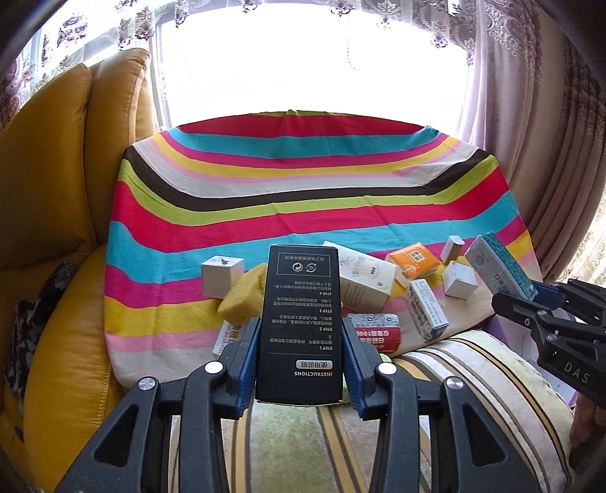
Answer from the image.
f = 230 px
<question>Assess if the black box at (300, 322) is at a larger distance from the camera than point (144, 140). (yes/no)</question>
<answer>no</answer>
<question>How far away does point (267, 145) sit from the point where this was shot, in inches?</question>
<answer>22.7 in</answer>
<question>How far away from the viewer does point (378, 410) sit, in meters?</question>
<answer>0.062 m</answer>
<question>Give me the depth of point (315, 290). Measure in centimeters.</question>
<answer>11.2 cm</answer>
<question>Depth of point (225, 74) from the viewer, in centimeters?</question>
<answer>49.1 cm</answer>
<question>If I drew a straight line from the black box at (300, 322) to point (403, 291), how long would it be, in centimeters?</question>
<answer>23.8 cm</answer>
